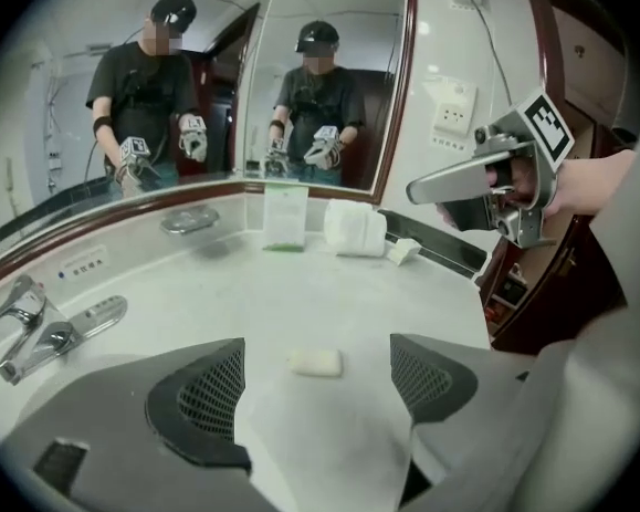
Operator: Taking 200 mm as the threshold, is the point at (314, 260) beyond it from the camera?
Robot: Yes
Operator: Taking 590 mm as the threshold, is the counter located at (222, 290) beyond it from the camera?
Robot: No
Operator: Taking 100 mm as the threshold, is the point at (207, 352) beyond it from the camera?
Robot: No
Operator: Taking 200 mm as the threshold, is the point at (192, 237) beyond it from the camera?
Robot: Yes
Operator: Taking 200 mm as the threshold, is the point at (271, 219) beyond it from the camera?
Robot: Yes
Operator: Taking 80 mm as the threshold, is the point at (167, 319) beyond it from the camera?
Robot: Yes
